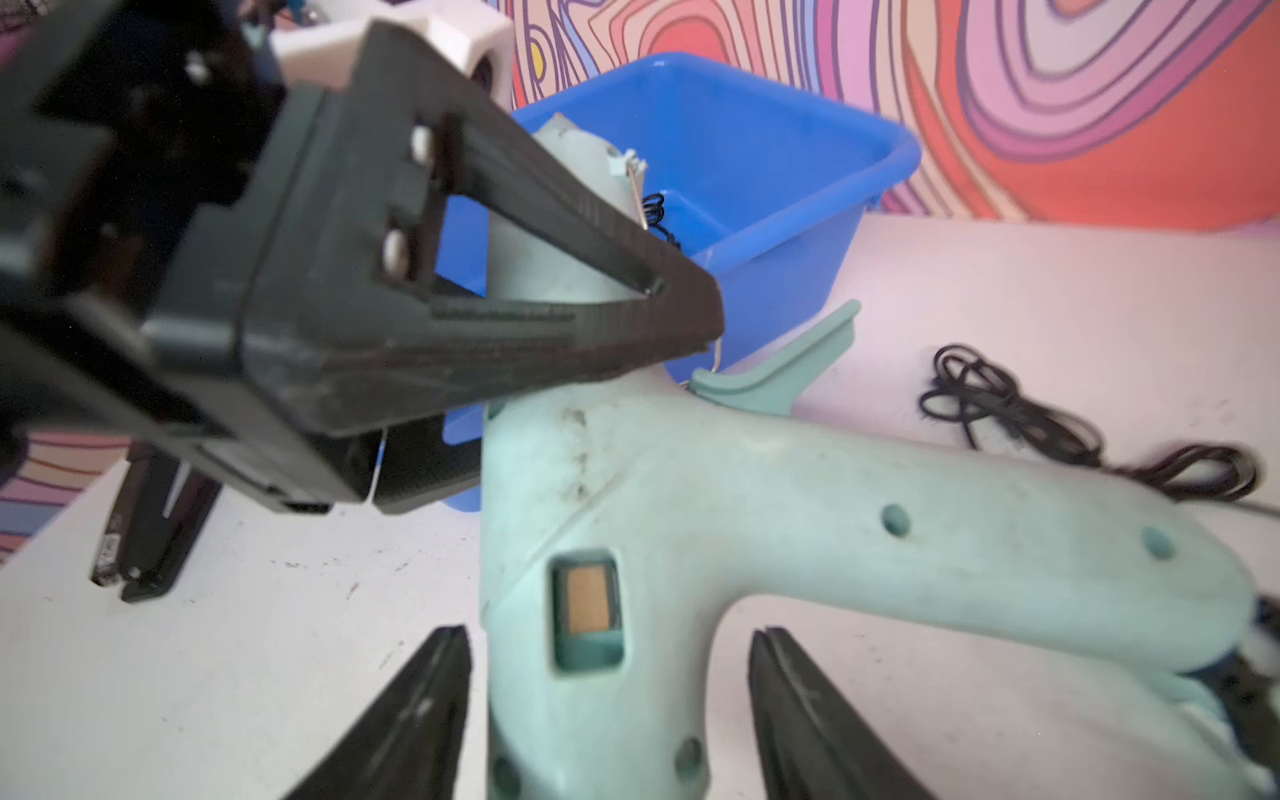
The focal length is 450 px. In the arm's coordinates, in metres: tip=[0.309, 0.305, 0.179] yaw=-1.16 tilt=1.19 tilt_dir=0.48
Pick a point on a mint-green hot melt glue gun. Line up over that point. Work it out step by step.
Mint-green hot melt glue gun: at (692, 485)
Going straight down, the gripper lands at: (621, 655)
Gap right in the picture ≈ 0.018 m
Gap up in the picture ≈ 0.019 m
Picture right, in the arm's axes = (cos(yaw), sin(yaw)) = (cos(-1.16), sin(-1.16)) = (0.399, -0.917)
Picture up, in the arm's axes = (-sin(yaw), cos(yaw)) = (0.917, 0.399)
Move = gap right × picture right + gap up × picture up = 0.018 × (0.399, -0.917) + 0.019 × (0.917, 0.399) = (0.025, -0.009) m
Target = tip + move = (0.309, 0.305) + (0.025, -0.009) = (0.334, 0.296) m
Length of the move = √(0.025² + (-0.009)²) = 0.027 m
Lined up before the move (within 0.02 m)? 0.027 ≥ 0.02, so no
